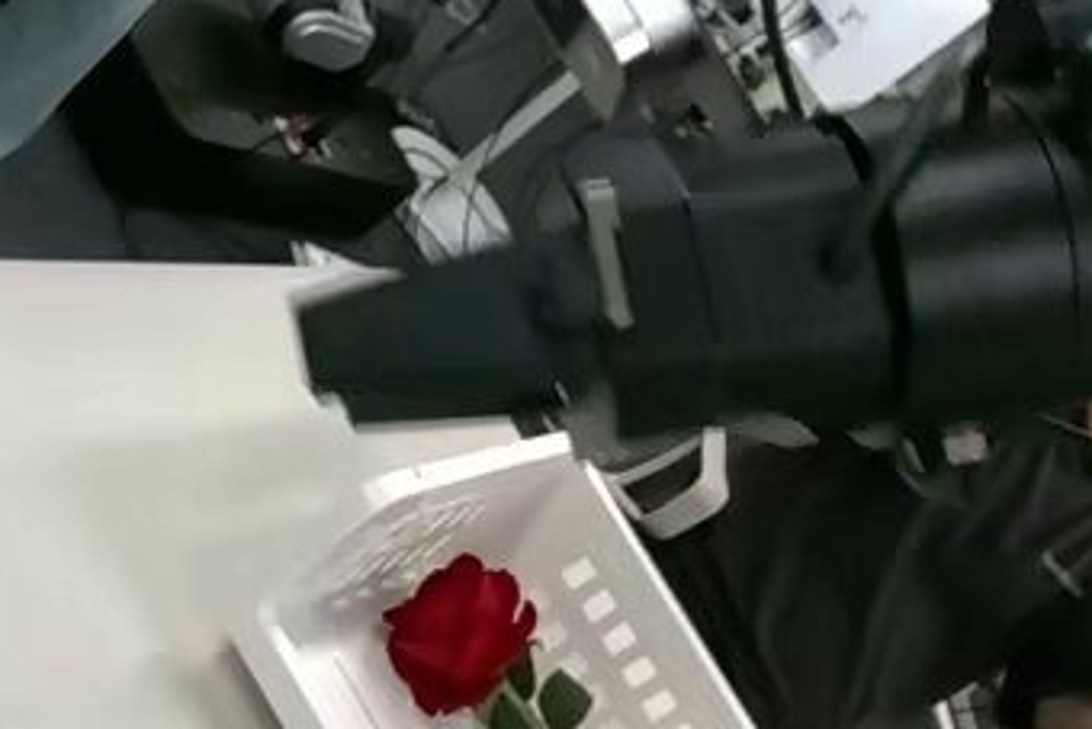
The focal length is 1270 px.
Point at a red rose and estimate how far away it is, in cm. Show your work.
Position in the image: (460, 634)
Opposite edges: (406, 681), (519, 585)
Size in the image = √((519 - 406)² + (681 - 585)²) = 148 px
Physical size ≈ 8.3 cm
Distance = focal length × physical size / size in the image = 1270 × 8.3 / 148 = 71.2 cm
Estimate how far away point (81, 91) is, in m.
2.028
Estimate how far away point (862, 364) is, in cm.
28.2
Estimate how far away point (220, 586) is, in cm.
65.4
